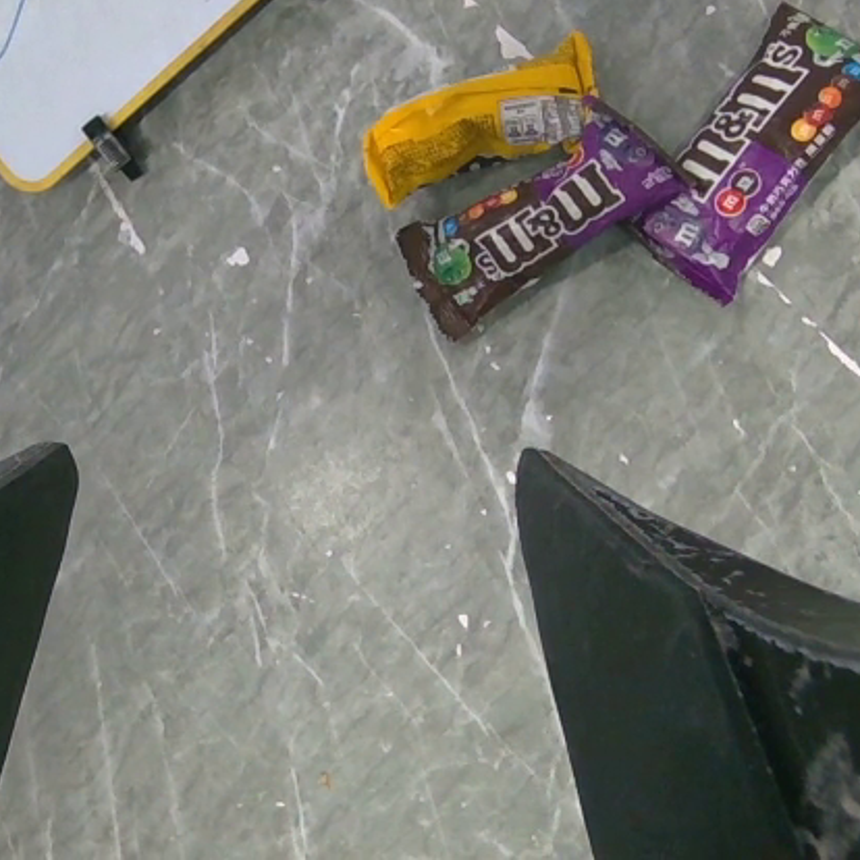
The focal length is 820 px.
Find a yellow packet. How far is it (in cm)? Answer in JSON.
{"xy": [499, 117], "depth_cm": 36.4}
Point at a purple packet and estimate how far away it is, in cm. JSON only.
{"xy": [809, 86], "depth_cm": 32.2}
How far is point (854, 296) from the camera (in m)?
0.33
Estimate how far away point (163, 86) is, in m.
0.46
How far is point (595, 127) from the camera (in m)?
0.35
